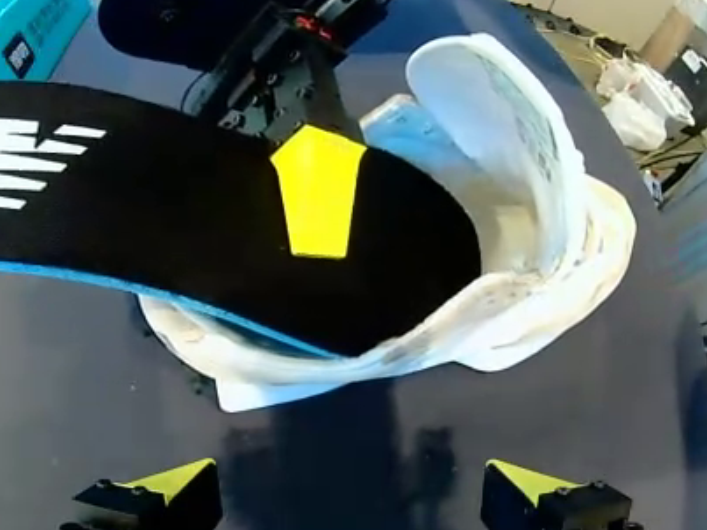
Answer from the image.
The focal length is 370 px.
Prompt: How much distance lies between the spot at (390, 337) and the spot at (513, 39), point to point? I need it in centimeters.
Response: Measured point to point, the spot at (390, 337) and the spot at (513, 39) are 43.2 cm apart.

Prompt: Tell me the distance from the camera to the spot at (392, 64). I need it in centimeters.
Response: The spot at (392, 64) sits 31.4 cm from the camera.

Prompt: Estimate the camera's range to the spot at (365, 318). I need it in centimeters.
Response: In this image, the depth of the spot at (365, 318) is roughly 11.9 cm.

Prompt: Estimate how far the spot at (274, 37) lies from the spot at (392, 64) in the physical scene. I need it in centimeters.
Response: The real-world distance between the spot at (392, 64) and the spot at (274, 37) is approximately 22.8 cm.

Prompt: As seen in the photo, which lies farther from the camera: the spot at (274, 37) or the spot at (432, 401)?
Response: Comparing the spot at (274, 37) with the spot at (432, 401), the object at greater depth is the spot at (432, 401).

